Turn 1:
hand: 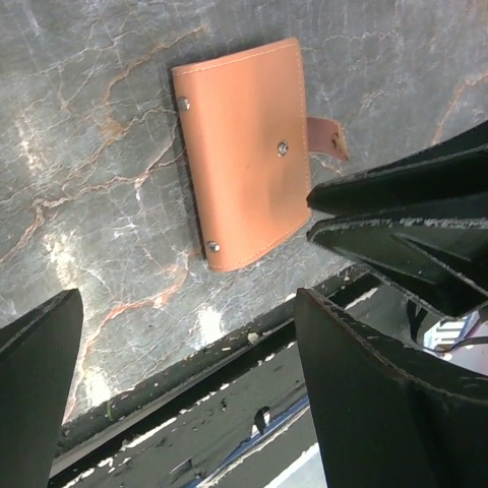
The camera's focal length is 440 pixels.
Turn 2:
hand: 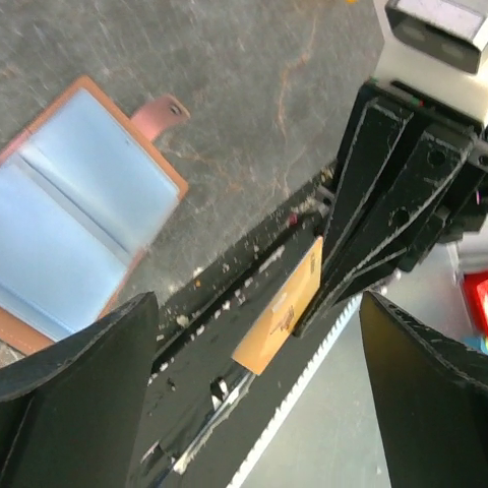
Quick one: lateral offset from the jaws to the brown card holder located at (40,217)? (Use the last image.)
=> 12.3 cm left
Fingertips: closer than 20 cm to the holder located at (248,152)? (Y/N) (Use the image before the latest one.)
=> Y
